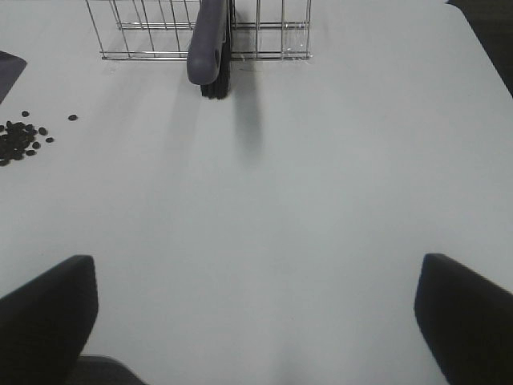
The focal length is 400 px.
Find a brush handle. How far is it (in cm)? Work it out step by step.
Position in the image: (203, 59)
Endpoints: (191, 38), (221, 44)
Span in the image = sqrt((221 - 191)^2 + (44 - 38)^2) = 31 px
Real span ≈ 2.8 cm
Distance = focal length * real span / span in the image = 400 * 2.8 / 31 = 36.1 cm
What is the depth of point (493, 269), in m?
0.372
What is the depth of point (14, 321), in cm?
8.1
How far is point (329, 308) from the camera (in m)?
0.350
